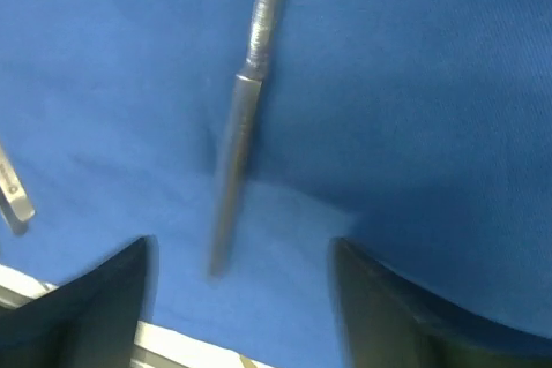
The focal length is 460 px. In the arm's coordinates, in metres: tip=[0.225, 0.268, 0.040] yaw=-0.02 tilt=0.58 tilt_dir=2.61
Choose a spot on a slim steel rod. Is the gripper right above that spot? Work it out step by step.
Slim steel rod: pixel (243, 130)
Spot straight below the gripper: (275, 210)
Offset right in the picture ≈ -0.013 m
Offset up in the picture ≈ 0.030 m
Picture right, in the arm's axes = (cos(yaw), sin(yaw)) = (cos(-0.02), sin(-0.02)) = (1.000, -0.020)
Picture up, in the arm's axes = (-sin(yaw), cos(yaw)) = (0.020, 1.000)
Move = offset right × picture right + offset up × picture up = -0.013 × (1.000, -0.020) + 0.030 × (0.020, 1.000) = (-0.012, 0.030) m
Target = tip + move = (0.225, 0.268) + (-0.012, 0.030) = (0.213, 0.298) m
Distance to move = √((-0.012)² + 0.030²) = 0.032 m
Lined up (within 0.02 m)? 0.032 ≥ 0.02, so no
